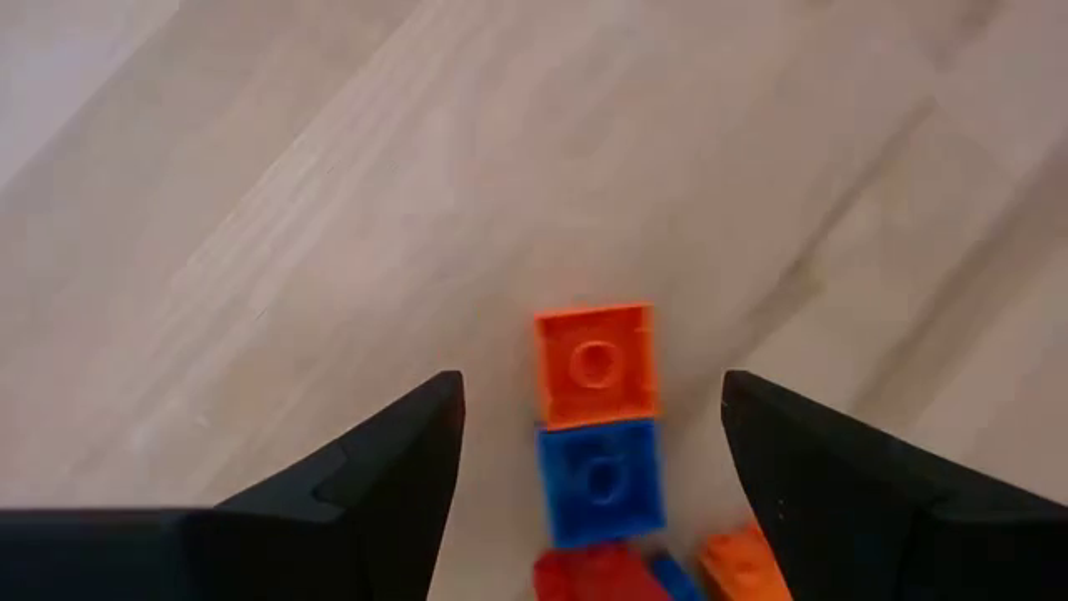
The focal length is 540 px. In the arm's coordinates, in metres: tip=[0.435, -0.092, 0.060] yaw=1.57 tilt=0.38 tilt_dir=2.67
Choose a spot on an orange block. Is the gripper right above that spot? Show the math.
Orange block: at (594, 341)
Where the gripper would land: (544, 369)
Offset right in the image ≈ 0.015 m
Offset up in the image ≈ 0.008 m
Image right, in the arm's axes = (cos(yaw), sin(yaw)) = (cos(1.57), sin(1.57)) = (0.001, 1.000)
Image up, in the arm's axes = (-sin(yaw), cos(yaw)) = (-1.000, 0.001)
Move = offset right × image right + offset up × image up = 0.015 × (0.001, 1.000) + 0.008 × (-1.000, 0.001) = (-0.008, 0.015) m
Target = tip + move = (0.435, -0.092) + (-0.008, 0.015) = (0.427, -0.077) m
Distance to move = √((-0.008)² + 0.015²) = 0.017 m
Lined up (within 0.02 m)? 0.017 < 0.02, so yes
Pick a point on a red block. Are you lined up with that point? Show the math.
Red block: at (598, 573)
Where the gripper would land: (544, 369)
Offset right in the image ≈ 0.017 m
Offset up in the image ≈ -0.062 m
Image right, in the arm's axes = (cos(yaw), sin(yaw)) = (cos(1.57), sin(1.57)) = (0.001, 1.000)
Image up, in the arm's axes = (-sin(yaw), cos(yaw)) = (-1.000, 0.001)
Move = offset right × image right + offset up × image up = 0.017 × (0.001, 1.000) + (-0.062) × (-1.000, 0.001) = (0.062, 0.017) m
Target = tip + move = (0.435, -0.092) + (0.062, 0.017) = (0.497, -0.075) m
Distance to move = √(0.062² + 0.017²) = 0.064 m
Lined up (within 0.02 m)? 0.064 ≥ 0.02, so no
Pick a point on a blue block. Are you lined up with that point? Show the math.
Blue block: at (598, 458)
Where the gripper would land: (544, 369)
Offset right in the image ≈ 0.015 m
Offset up in the image ≈ -0.026 m
Image right, in the arm's axes = (cos(yaw), sin(yaw)) = (cos(1.57), sin(1.57)) = (0.001, 1.000)
Image up, in the arm's axes = (-sin(yaw), cos(yaw)) = (-1.000, 0.001)
Move = offset right × image right + offset up × image up = 0.015 × (0.001, 1.000) + (-0.026) × (-1.000, 0.001) = (0.026, 0.015) m
Target = tip + move = (0.435, -0.092) + (0.026, 0.015) = (0.461, -0.077) m
Distance to move = √(0.026² + 0.015²) = 0.030 m
Lined up (within 0.02 m)? 0.030 ≥ 0.02, so no
